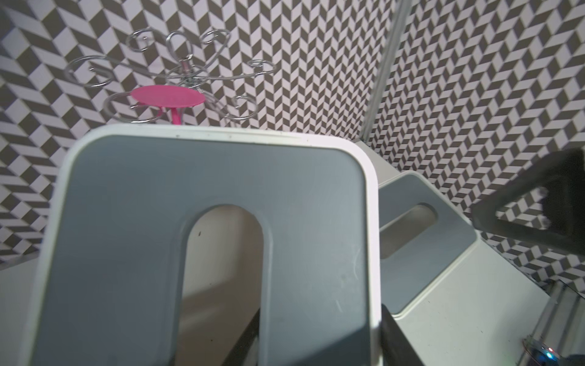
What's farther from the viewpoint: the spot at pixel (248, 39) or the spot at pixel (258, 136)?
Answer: That's the spot at pixel (248, 39).
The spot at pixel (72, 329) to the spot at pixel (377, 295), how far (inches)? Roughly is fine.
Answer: Around 5 in, point to point.
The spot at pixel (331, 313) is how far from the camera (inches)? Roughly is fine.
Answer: 3 in, roughly.
